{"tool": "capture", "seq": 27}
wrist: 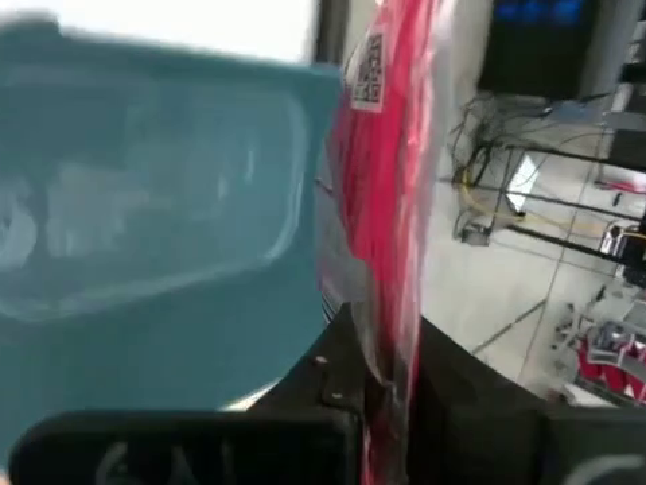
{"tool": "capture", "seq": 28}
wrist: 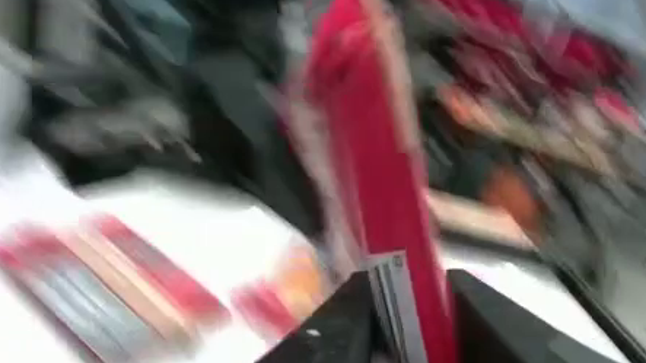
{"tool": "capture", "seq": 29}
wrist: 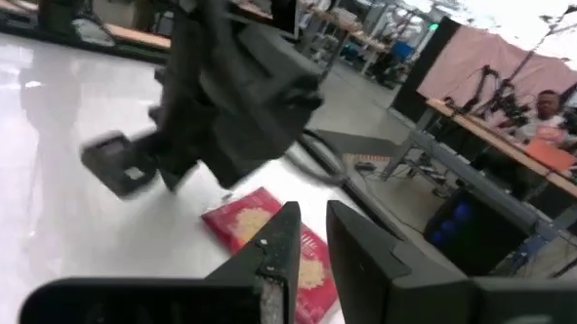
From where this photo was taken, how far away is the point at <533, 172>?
219.3 centimeters
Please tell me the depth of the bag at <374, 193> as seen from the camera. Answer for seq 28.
8.4 centimeters
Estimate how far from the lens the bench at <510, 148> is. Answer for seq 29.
219.2 centimeters
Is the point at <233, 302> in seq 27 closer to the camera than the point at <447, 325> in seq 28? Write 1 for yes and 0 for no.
0
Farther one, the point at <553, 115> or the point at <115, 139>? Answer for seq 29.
the point at <553, 115>
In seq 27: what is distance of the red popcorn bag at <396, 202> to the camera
7.5 centimeters
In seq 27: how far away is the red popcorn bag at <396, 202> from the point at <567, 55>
227.6 centimeters
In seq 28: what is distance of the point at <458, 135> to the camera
287.6 centimeters
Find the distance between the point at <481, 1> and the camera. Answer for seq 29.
355.7 centimeters
